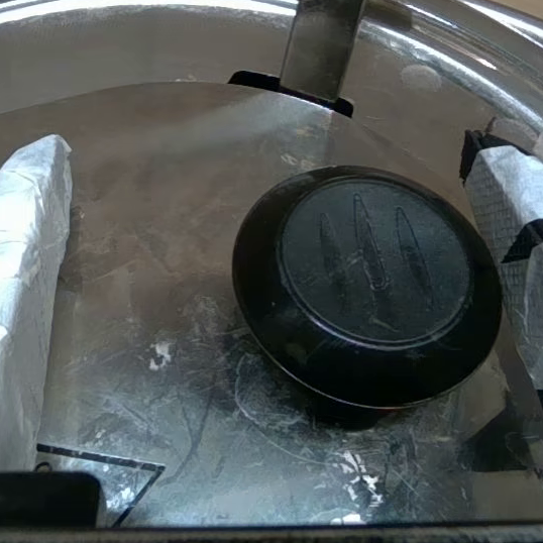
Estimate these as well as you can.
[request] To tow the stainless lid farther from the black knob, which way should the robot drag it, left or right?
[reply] Left
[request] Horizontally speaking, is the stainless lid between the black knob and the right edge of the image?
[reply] No
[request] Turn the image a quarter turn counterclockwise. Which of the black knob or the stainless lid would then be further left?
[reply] The stainless lid
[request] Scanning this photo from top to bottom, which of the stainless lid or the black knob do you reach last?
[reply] The black knob
